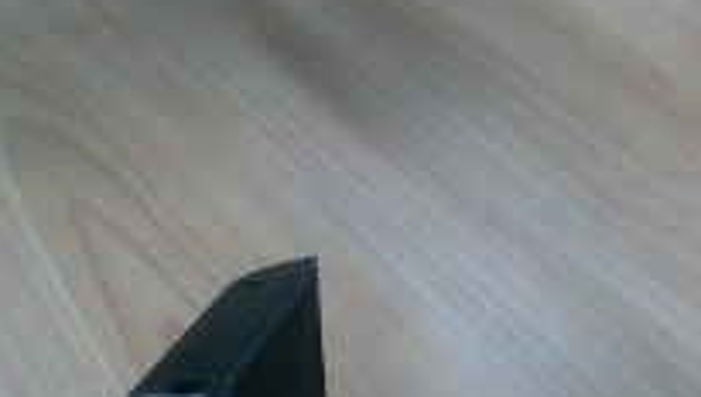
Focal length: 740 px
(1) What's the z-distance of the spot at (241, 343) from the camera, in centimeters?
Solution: Roughly 7.6 cm.
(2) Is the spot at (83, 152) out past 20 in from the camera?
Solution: No.
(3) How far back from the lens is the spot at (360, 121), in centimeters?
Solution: Roughly 22.0 cm.
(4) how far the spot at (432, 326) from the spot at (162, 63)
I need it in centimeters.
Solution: Roughly 12.5 cm.
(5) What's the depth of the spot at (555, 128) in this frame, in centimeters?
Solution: Roughly 21.3 cm.
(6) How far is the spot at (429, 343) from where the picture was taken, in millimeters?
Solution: Roughly 168 mm.
